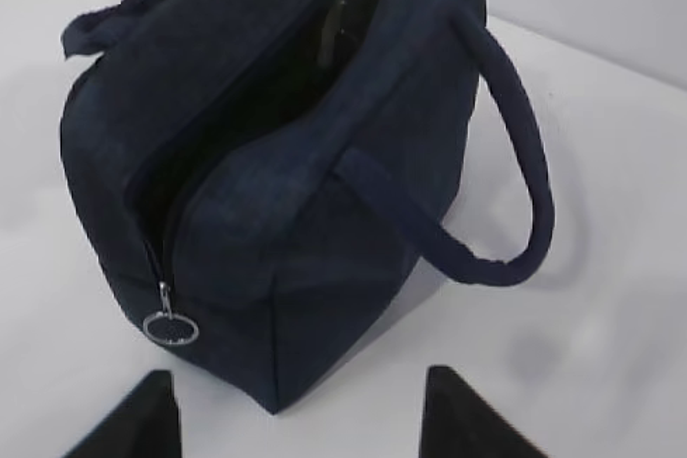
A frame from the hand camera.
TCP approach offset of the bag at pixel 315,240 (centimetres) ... 17.9
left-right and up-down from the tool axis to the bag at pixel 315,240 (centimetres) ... 1.1 to the right and 3.9 down
